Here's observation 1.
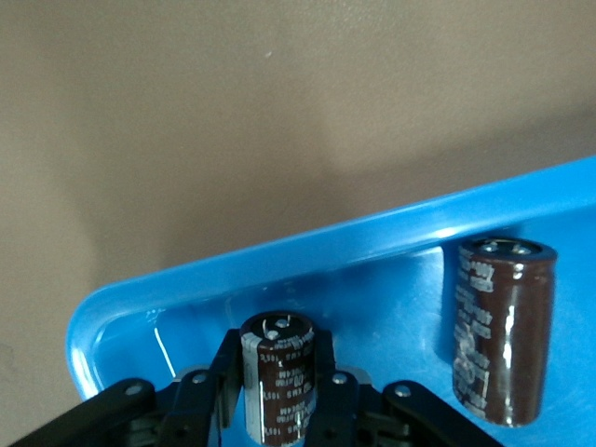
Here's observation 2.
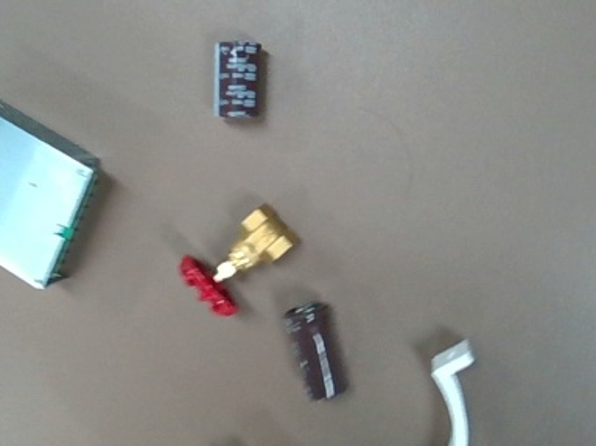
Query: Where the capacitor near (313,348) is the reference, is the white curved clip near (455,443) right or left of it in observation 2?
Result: right
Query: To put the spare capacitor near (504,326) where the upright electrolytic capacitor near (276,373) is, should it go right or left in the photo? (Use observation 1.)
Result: left
